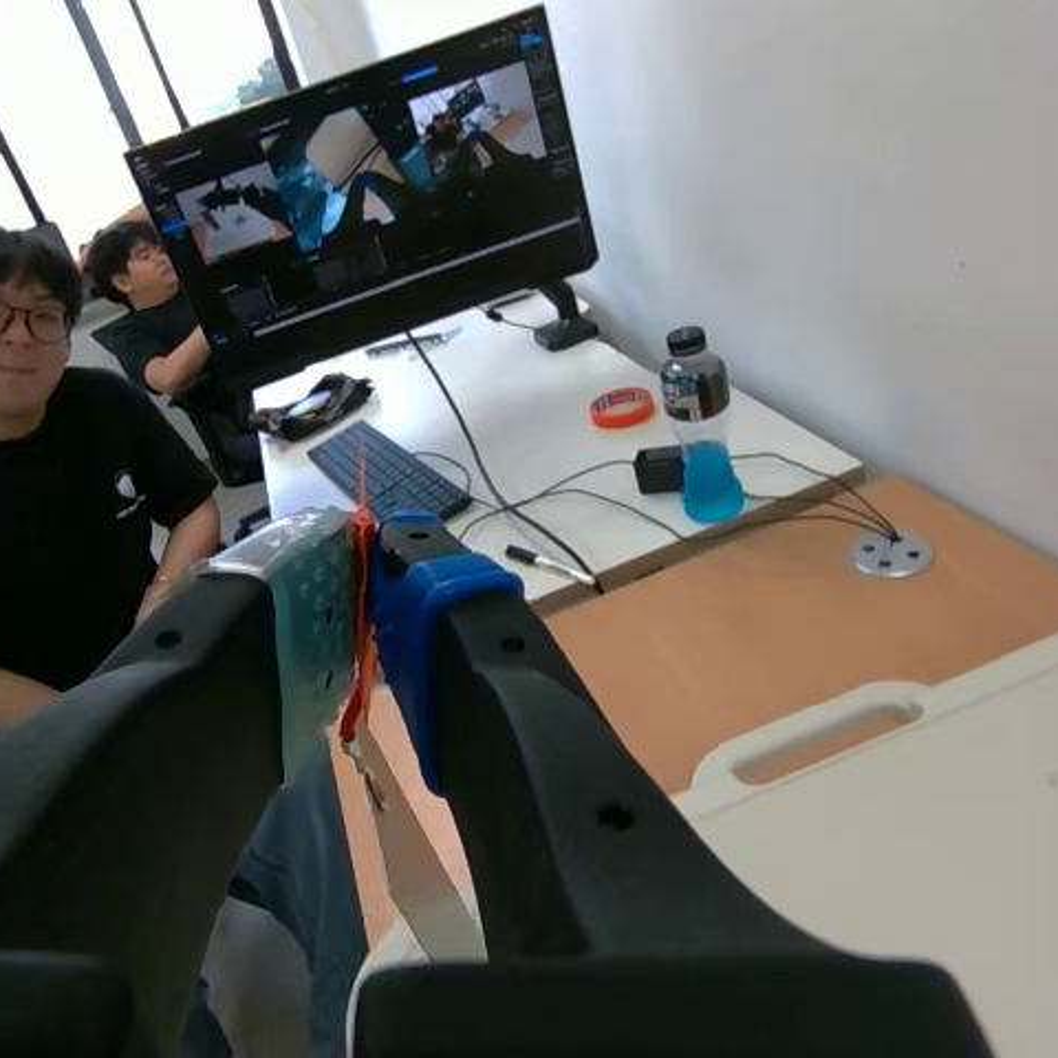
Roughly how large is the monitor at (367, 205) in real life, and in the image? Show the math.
Actual size ≈ 59.3 cm
Edge pixels: (178, 272), (569, 135)
Size in the image = √((569 - 178)² + (272 - 135)²) = 414 px
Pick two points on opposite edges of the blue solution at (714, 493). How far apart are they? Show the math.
Actual size ≈ 9.5 cm
Edge pixels: (714, 441), (714, 523)
Size in the image = 523 - 441 = 82 px
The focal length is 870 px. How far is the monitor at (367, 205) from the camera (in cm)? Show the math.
Distance from the camera = focal length × actual size / size in the image = 870 × 59.3 / 414 = 124.6 cm
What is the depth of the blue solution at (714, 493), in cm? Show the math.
Distance from the camera = focal length × actual size / size in the image = 870 × 9.5 / 82 = 100.8 cm
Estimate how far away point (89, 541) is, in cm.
125.0
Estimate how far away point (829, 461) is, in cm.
100.4
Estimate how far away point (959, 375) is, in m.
0.823
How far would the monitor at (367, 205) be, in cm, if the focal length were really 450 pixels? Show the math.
Distance from the camera = focal length × actual size / size in the image = 450 × 59.3 / 414 = 64.5 cm
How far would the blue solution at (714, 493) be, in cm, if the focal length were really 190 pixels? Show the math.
Distance from the camera = focal length × actual size / size in the image = 190 × 9.5 / 82 = 22.0 cm
